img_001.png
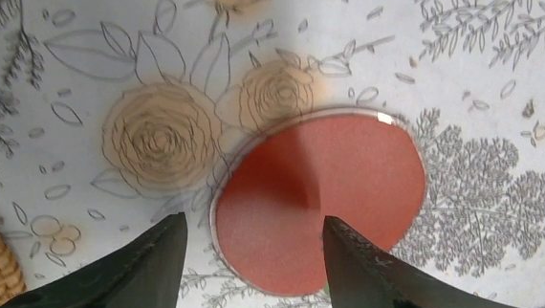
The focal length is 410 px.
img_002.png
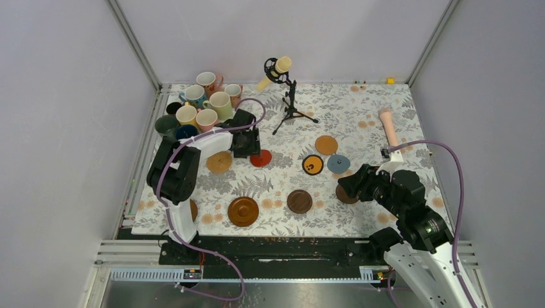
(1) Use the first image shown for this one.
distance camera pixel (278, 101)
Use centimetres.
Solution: 14.3 cm
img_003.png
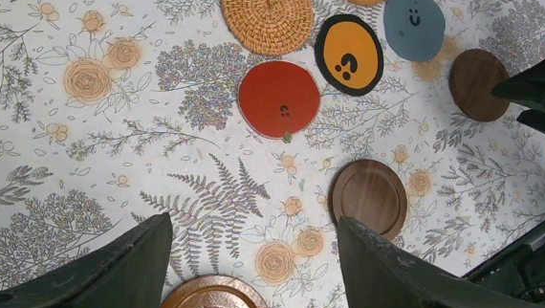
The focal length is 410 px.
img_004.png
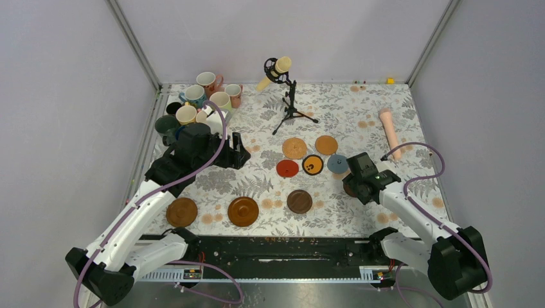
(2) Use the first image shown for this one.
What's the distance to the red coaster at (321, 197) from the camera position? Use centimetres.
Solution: 16.0 cm
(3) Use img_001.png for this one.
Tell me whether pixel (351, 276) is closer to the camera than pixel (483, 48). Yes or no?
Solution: yes
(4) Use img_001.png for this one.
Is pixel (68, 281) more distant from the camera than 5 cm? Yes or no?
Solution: yes
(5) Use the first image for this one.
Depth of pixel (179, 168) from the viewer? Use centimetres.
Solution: 14.3 cm
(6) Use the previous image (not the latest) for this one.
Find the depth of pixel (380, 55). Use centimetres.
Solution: 46.5 cm
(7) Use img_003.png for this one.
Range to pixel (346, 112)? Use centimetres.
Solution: 44.1 cm
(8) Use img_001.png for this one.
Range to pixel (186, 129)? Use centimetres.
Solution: 13.8 cm
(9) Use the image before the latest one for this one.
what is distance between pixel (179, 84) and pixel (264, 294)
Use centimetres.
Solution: 21.2 cm
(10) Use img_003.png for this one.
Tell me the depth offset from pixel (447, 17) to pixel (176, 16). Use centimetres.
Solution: -11.3 cm
